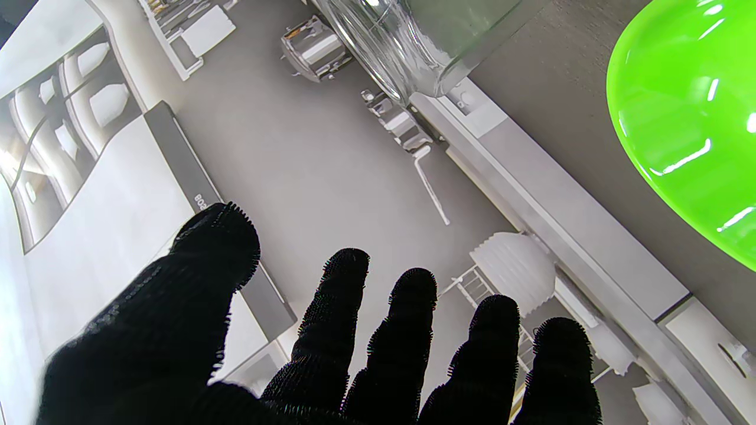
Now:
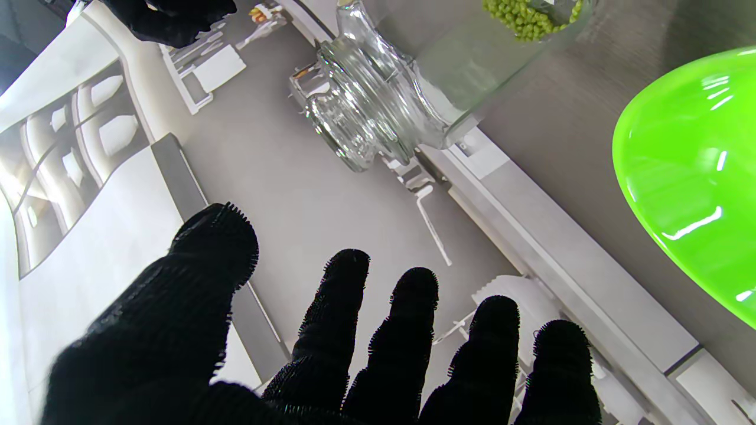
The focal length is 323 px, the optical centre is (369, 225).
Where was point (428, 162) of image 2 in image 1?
[425, 122]
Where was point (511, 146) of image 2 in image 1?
[508, 103]
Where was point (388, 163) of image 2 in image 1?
[385, 124]
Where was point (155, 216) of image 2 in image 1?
[155, 188]
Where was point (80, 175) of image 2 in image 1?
[74, 148]
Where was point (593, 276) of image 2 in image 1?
[588, 231]
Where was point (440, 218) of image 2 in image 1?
[438, 179]
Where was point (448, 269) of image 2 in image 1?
[446, 228]
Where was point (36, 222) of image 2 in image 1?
[35, 197]
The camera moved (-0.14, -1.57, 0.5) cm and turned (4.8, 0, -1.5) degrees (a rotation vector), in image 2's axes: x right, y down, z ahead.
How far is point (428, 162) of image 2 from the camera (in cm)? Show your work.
Same point in image 1: (425, 122)
Lens distortion: small
Corrected for the turn = (425, 122) rotated by (-4.8, 0, 1.5) degrees = (426, 153)
Parallax in y = 153 − 162 = -9 px, too small to triangulate
Depth by eye ≈ 50.8 cm
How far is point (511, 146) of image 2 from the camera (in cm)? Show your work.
Same point in image 1: (508, 103)
Lens distortion: small
Corrected for the turn = (508, 103) rotated by (-4.8, 0, 1.5) degrees = (507, 137)
Parallax in y = 137 − 146 = -9 px, too small to triangulate
Depth by eye ≈ 45.5 cm
